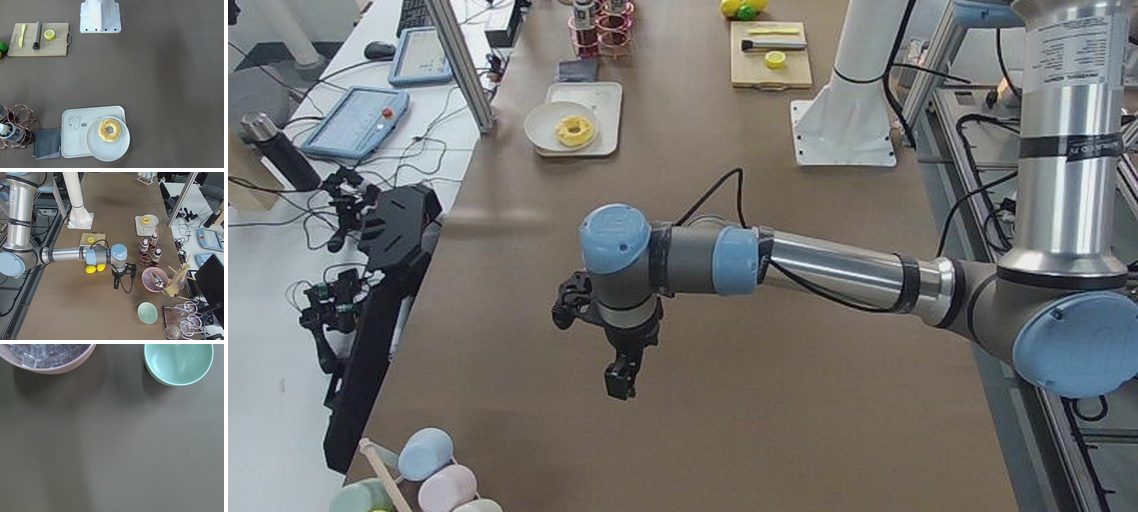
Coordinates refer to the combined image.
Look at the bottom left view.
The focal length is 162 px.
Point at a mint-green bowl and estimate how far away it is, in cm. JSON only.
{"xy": [178, 365], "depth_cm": 35.6}
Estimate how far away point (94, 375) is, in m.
0.355
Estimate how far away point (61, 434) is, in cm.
35.0
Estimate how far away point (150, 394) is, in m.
0.361
